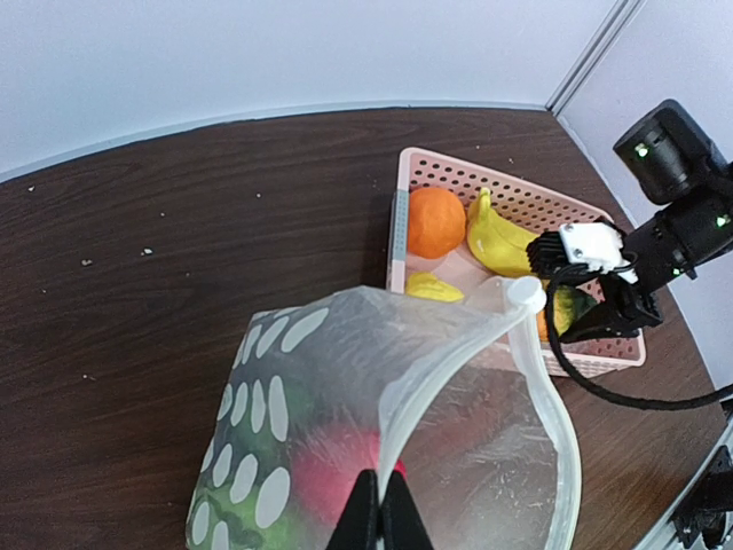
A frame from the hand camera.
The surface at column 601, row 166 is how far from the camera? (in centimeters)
approximately 65.4cm
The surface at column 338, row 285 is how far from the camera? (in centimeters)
approximately 38.9cm
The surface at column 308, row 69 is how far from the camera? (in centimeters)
approximately 46.1cm
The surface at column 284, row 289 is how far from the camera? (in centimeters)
approximately 37.3cm
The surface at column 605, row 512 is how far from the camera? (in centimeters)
approximately 34.3cm
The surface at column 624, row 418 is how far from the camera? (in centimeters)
approximately 40.8cm
